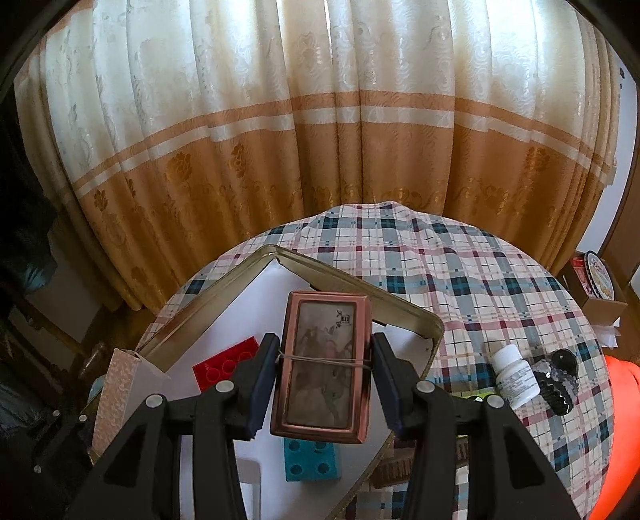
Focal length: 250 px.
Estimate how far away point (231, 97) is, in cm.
39.4
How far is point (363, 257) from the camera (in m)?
0.29
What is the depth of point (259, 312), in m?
0.24
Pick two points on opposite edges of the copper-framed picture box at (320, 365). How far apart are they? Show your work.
Real size ≈ 4.1 cm
Endpoints: (279, 362), (370, 370)
Size in pixels = √((370 − 279)² + (370 − 362)²) = 91 px
